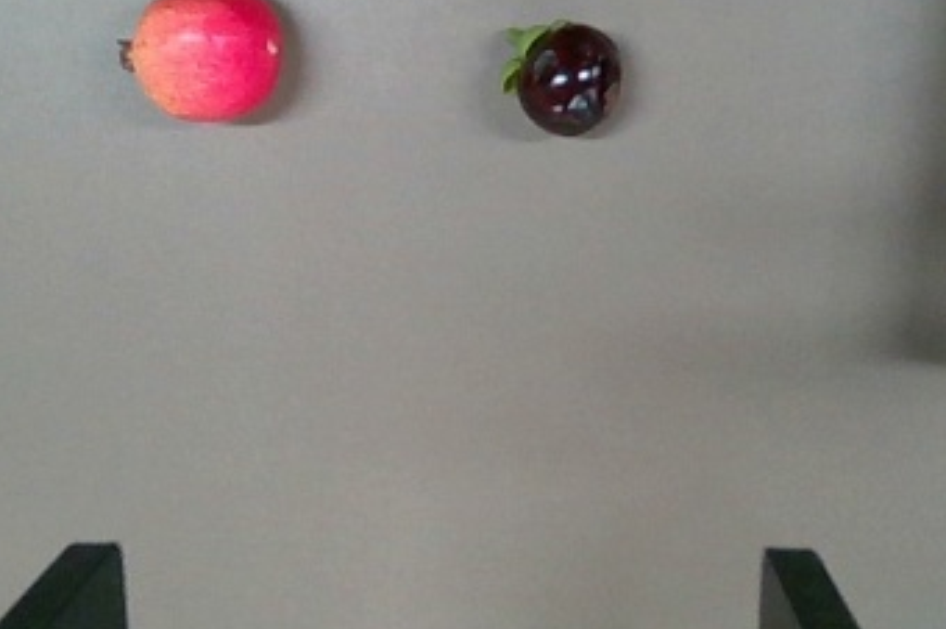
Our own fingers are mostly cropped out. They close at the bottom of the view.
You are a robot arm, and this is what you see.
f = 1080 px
The gripper-frame move from the fingertips to the pinkish-red fruit at (207, 51) is 14.9 cm left, 10.2 cm up and 40.9 cm forward.
In the gripper frame, the vertical correction needed to align with the dark fruit at (568, 76) is 8.9 cm up.
Moving straight along its axis, the tool tip reaches the level of the dark fruit at (568, 76) after 41.9 cm.
Compared with the fingertips, the dark fruit at (568, 76) sits off to the side by 4.1 cm right.
